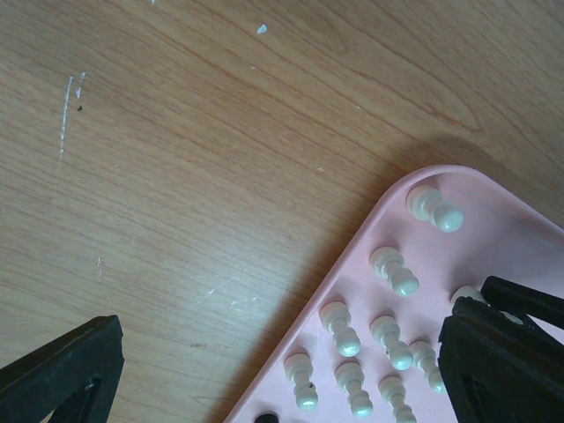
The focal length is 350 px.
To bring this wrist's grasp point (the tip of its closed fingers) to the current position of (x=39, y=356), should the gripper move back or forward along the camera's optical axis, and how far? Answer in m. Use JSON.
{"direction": "back", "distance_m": 0.026}

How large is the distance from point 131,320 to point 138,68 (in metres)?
0.12

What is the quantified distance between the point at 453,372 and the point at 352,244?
78 millimetres

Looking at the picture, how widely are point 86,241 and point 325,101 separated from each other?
0.12 metres

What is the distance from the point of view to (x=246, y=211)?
0.16 metres

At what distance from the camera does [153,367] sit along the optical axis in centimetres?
18.7

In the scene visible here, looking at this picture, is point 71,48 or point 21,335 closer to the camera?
point 71,48

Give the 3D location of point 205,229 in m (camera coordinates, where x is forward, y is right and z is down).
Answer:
(0.161, -0.034, 0.008)

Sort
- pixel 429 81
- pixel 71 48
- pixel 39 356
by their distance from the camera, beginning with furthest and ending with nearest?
pixel 429 81, pixel 71 48, pixel 39 356

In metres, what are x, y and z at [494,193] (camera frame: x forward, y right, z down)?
(0.160, 0.101, -0.009)

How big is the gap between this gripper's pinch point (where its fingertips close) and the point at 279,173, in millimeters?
80

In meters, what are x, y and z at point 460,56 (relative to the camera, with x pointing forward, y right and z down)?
(0.147, 0.078, -0.067)

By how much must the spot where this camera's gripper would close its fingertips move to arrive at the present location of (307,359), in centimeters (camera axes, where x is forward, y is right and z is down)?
(9.6, 1.6, 4.7)

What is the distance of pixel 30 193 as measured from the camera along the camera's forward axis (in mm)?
145

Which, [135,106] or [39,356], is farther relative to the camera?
[135,106]

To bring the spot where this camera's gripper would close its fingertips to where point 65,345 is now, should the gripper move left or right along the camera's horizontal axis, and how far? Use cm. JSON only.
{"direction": "left", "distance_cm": 4.7}

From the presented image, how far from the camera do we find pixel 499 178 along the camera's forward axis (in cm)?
17.1

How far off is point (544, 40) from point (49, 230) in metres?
0.23

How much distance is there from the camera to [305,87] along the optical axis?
14.3cm

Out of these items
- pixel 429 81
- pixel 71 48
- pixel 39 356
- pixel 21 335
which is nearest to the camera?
pixel 39 356

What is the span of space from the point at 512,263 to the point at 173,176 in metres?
0.18

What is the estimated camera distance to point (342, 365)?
0.652 feet

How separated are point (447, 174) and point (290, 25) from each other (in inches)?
3.74

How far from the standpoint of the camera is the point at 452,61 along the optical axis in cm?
14.7

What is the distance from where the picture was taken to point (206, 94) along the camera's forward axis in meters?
0.14

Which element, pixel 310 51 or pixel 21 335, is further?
pixel 21 335

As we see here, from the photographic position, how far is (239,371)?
19.6 centimetres
